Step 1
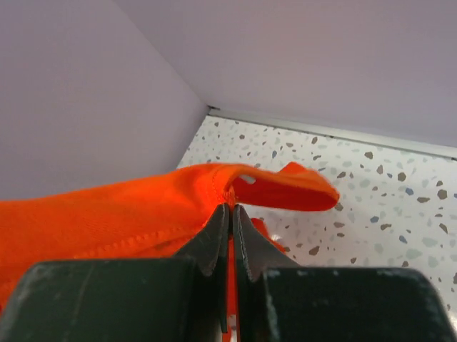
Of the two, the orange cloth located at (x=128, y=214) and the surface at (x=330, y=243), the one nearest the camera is the orange cloth located at (x=128, y=214).
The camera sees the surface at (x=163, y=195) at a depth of 19 cm.
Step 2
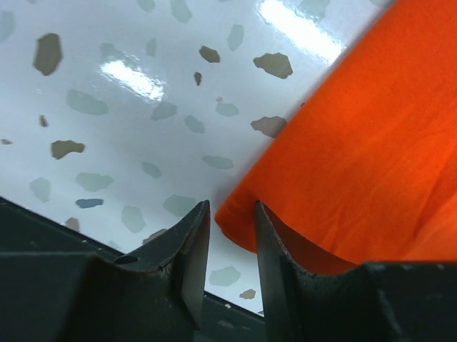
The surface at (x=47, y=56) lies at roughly 13 cm from the camera.
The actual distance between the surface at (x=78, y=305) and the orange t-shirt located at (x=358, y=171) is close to 15 cm.
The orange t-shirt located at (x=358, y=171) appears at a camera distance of 15 cm.
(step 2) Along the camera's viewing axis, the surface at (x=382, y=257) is 17 cm out.
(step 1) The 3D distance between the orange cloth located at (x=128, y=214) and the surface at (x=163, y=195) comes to 3 cm.
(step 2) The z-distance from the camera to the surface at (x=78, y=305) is 3 cm.
